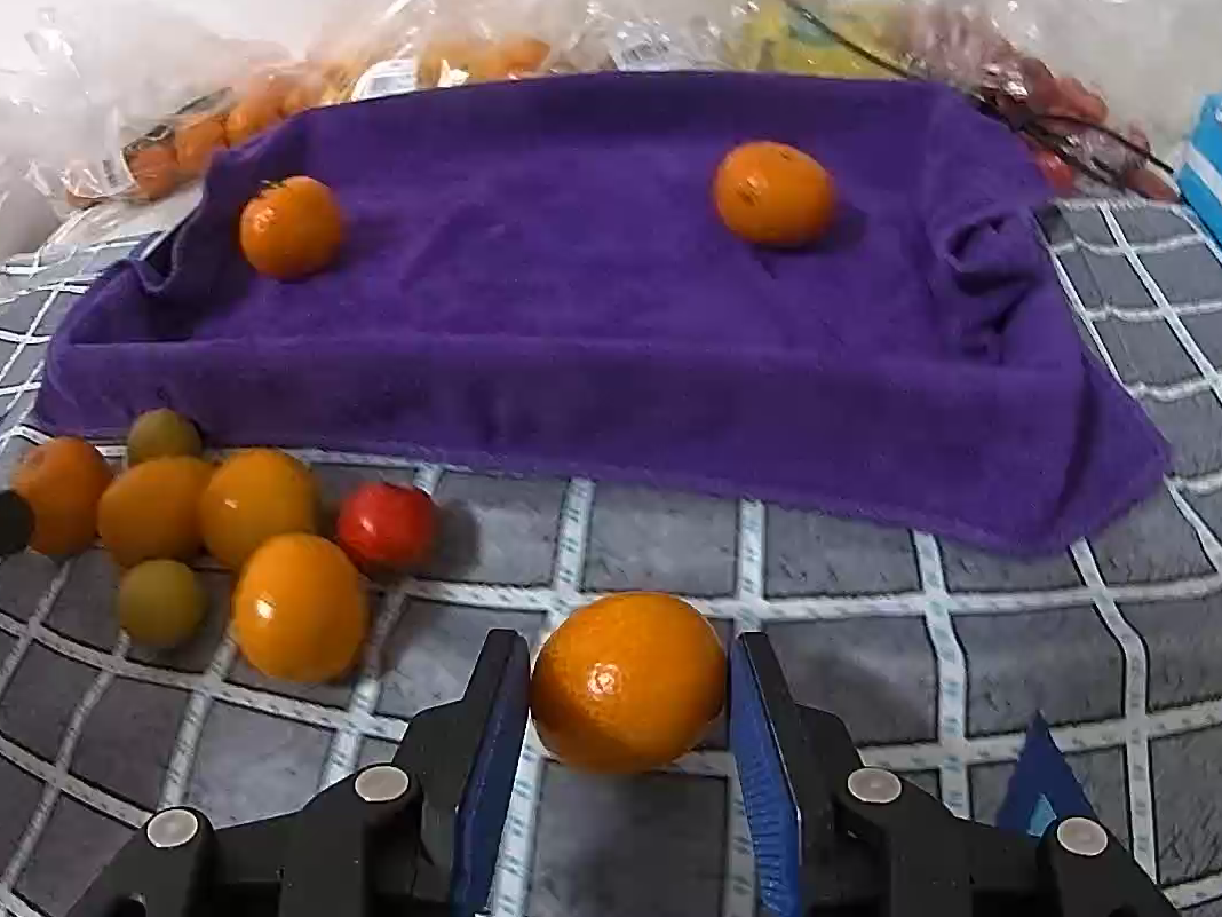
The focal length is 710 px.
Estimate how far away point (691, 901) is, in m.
0.112
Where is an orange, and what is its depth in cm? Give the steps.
Position in the image: (629, 672)
Edge pixels: (531, 682), (724, 682)
Apparent size = 724 - 531 = 193 px
Actual size ≈ 3.0 cm
Distance from the camera = focal length * actual size / apparent size = 710 * 3.0 / 193 = 11.0 cm
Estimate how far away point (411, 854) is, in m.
0.068
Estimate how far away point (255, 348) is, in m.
0.178
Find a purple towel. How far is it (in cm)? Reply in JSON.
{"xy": [541, 294], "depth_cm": 23.2}
